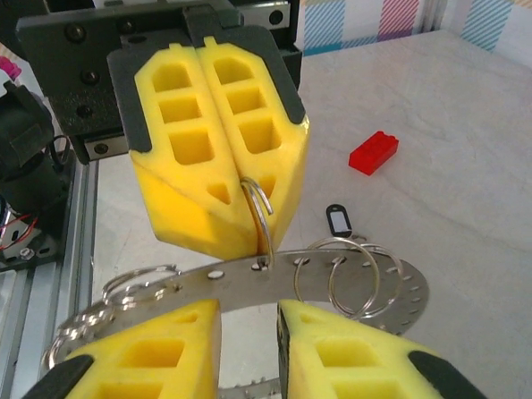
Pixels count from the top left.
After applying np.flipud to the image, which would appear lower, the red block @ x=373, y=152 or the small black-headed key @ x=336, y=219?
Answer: the red block
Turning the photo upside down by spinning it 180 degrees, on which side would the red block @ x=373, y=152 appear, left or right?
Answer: left
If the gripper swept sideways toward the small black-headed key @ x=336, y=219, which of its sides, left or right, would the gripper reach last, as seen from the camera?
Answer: right
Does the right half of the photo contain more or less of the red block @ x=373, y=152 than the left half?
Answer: more
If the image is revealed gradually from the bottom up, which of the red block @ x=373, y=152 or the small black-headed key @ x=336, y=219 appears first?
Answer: the small black-headed key
